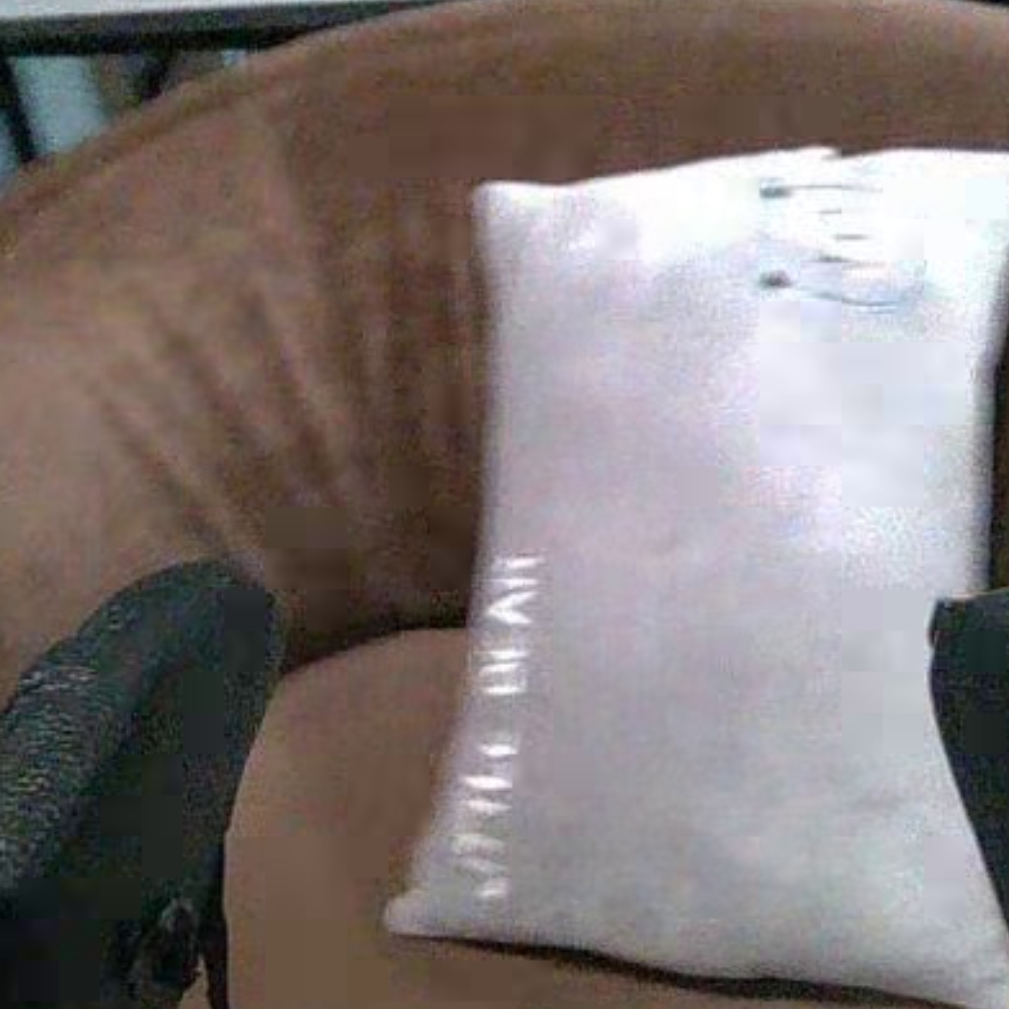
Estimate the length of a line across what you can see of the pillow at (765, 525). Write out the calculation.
Physical size ≈ 38.0 cm
Edges: (706, 977), (814, 153)
Apparent size = √((814 − 706)² + (977 − 153)²) = 831 px
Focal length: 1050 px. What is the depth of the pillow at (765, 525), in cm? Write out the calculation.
Depth = focal length × physical size / apparent size = 1050 × 38.0 / 831 = 48.0 cm
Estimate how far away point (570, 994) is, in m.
0.469
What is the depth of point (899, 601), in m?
0.434
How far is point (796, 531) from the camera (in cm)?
44.3
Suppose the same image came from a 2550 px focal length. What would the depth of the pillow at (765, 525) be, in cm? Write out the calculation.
Depth = focal length × physical size / apparent size = 2550 × 38.0 / 831 = 116.6 cm
